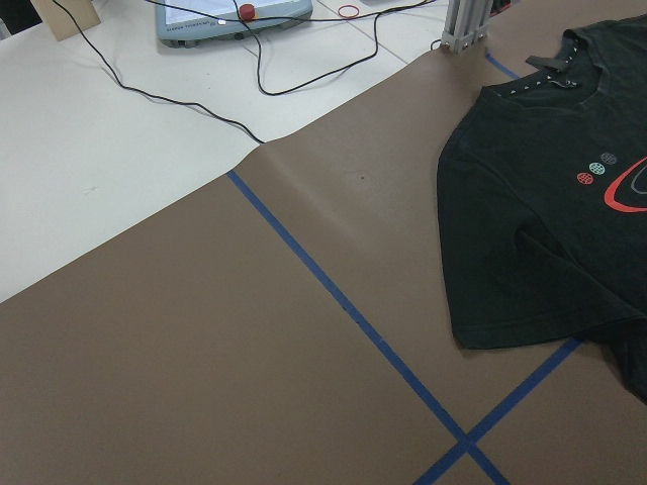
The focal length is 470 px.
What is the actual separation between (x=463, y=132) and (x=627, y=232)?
8.50 inches

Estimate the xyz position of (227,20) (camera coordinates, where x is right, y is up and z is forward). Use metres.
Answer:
(-0.179, 0.419, 0.876)

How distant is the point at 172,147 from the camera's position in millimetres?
757

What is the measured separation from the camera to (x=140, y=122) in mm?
791

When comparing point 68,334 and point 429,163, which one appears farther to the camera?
point 429,163

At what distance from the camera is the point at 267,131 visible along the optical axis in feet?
2.51

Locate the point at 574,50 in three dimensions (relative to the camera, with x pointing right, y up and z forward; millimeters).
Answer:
(358, 279, 668)

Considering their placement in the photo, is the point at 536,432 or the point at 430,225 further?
the point at 430,225

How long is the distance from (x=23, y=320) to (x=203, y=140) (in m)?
0.39

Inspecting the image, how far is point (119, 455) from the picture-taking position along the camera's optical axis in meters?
0.42

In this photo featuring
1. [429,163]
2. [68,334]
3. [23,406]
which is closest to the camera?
[23,406]

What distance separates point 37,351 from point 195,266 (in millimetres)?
175

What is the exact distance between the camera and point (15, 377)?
0.46 meters

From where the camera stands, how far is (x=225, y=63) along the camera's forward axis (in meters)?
0.86

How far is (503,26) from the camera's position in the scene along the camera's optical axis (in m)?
0.71

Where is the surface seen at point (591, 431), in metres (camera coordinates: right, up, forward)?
(0.233, -0.162, 0.406)

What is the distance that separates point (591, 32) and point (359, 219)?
1.547ft

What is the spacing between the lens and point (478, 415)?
0.42m

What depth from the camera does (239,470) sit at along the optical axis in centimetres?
40.6

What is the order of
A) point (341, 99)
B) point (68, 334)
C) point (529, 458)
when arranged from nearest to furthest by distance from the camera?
point (529, 458)
point (68, 334)
point (341, 99)

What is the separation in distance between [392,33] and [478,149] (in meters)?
0.42

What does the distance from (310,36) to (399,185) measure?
1.566ft

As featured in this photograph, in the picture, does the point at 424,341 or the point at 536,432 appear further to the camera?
the point at 424,341
